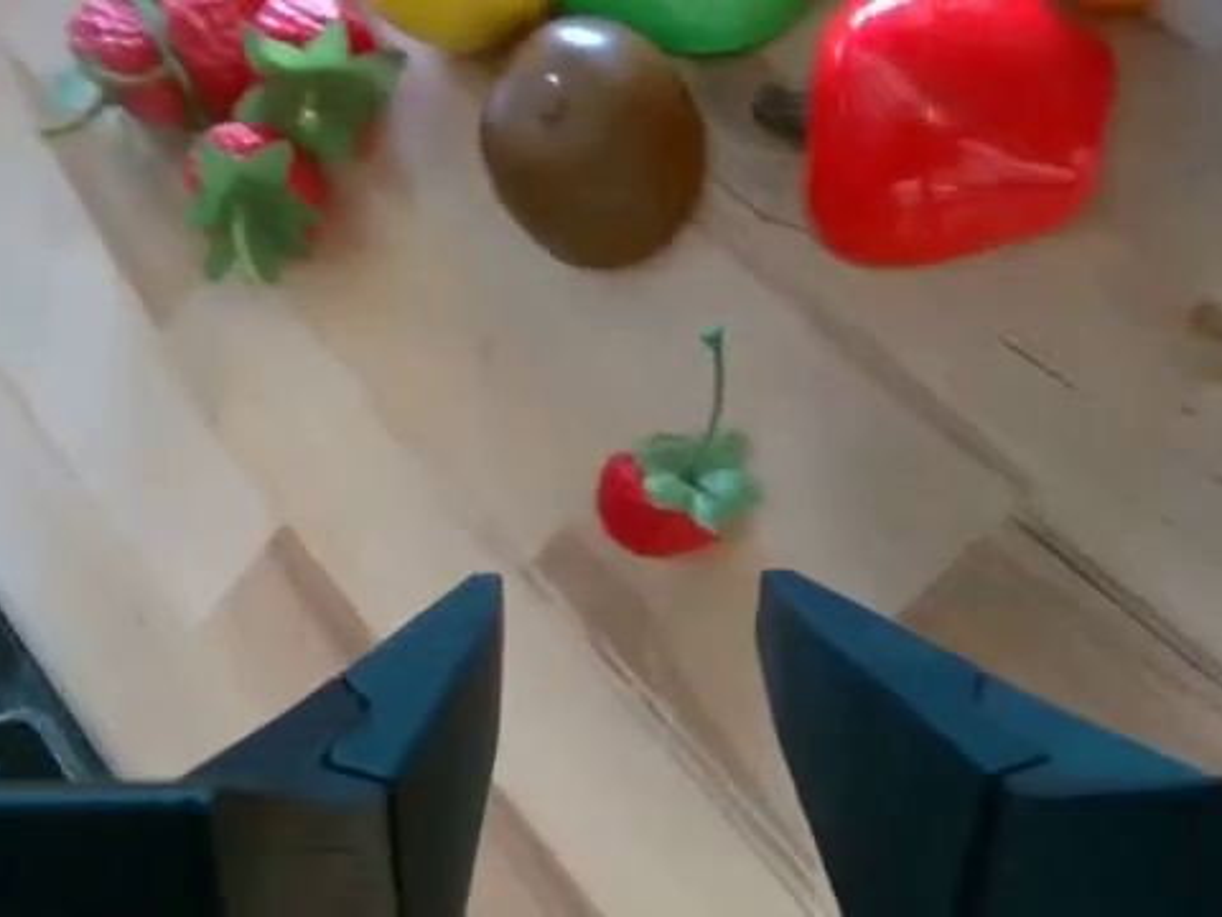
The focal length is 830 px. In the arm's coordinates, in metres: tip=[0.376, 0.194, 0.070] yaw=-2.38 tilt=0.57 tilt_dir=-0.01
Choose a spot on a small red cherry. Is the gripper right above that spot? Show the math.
Small red cherry: pixel (665, 492)
Spot straight below the gripper: (761, 552)
Error right in the picture ≈ -0.015 m
Error up in the picture ≈ 0.013 m
Picture right, in the arm's axes = (cos(yaw), sin(yaw)) = (cos(-2.38), sin(-2.38)) = (-0.724, -0.690)
Picture up, in the arm's axes = (-sin(yaw), cos(yaw)) = (0.690, -0.724)
Move = error right × picture right + error up × picture up = -0.015 × (-0.724, -0.690) + 0.013 × (0.690, -0.724) = (0.020, 0.001) m
Goal = tip + move = (0.376, 0.194) + (0.020, 0.001) = (0.396, 0.195) m
Length of the move = √(0.020² + 0.001²) = 0.02002 m
Lined up (within 0.02 m)? 0.02002 ≥ 0.02, so no
